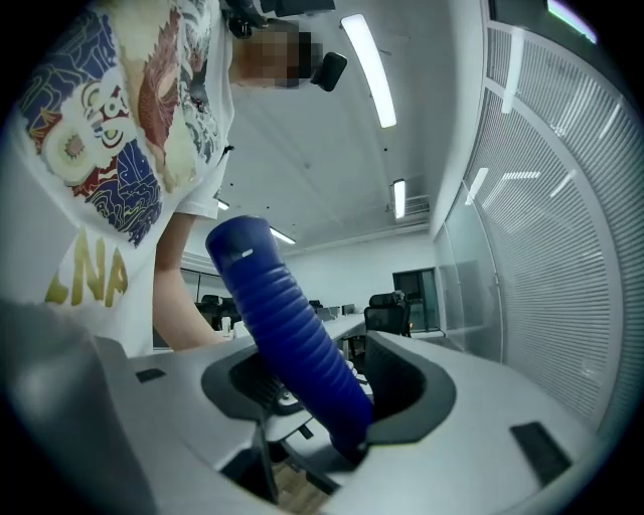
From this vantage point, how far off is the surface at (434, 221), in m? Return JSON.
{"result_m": 2.76}
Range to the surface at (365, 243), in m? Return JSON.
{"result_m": 4.76}
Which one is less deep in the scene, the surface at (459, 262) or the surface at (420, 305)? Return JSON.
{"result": "surface at (459, 262)"}
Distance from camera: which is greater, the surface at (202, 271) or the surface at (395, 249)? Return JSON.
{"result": "surface at (395, 249)"}
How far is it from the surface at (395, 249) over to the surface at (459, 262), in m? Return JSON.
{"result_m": 2.35}
